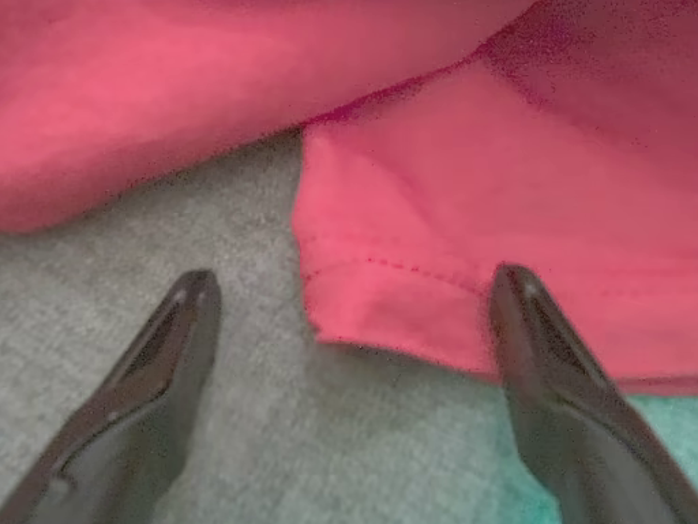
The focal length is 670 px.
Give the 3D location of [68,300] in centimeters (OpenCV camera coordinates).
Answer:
(-4.4, 0.6, 10.6)

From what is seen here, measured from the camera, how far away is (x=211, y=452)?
10.0cm

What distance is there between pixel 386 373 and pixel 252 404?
0.068 feet

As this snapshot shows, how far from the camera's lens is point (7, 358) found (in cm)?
10.3

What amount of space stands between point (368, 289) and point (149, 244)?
3.8 centimetres

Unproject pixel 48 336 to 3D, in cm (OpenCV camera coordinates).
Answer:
(-4.6, 1.1, 10.3)

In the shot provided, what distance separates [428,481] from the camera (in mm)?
101

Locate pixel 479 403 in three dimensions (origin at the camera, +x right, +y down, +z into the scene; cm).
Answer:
(2.0, 2.2, 10.4)

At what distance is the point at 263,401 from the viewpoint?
10.3 cm

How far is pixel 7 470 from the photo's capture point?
0.10 m

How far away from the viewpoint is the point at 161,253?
109 mm

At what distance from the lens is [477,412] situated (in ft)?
0.34

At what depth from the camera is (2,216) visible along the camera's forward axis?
0.10m

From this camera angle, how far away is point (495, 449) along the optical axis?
10.3 cm
